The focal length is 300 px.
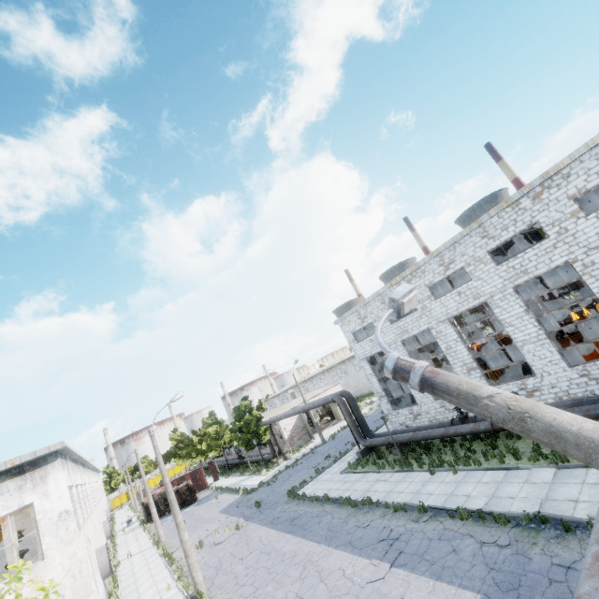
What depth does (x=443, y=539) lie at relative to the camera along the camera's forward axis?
36.8 feet

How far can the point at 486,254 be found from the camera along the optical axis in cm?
1825

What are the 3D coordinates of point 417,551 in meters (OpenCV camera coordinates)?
(4.44, 9.46, 11.23)

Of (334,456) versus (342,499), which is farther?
(334,456)

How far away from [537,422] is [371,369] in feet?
87.1

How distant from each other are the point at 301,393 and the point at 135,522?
113 ft

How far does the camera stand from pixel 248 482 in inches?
1393

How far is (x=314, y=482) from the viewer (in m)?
24.3

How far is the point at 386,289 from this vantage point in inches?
947

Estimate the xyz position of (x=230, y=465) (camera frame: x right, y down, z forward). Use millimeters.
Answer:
(-12755, 30802, 55531)

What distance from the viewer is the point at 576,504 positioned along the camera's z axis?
32.4 feet

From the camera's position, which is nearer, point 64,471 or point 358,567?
point 358,567

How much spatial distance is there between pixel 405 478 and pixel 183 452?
54211mm

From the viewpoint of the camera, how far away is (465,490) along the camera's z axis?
1346 cm

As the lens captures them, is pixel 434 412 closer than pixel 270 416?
Yes

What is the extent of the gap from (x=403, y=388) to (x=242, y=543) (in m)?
18.5

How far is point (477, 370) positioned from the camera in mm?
20078

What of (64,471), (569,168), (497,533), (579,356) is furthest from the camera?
(579,356)

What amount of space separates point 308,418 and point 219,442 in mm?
17032

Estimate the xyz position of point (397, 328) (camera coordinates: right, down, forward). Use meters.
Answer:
(7.95, 2.32, 24.34)

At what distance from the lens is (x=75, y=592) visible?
1412 centimetres

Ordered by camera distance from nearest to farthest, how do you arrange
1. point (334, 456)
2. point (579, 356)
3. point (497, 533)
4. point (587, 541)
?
point (587, 541)
point (497, 533)
point (579, 356)
point (334, 456)

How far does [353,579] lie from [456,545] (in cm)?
411
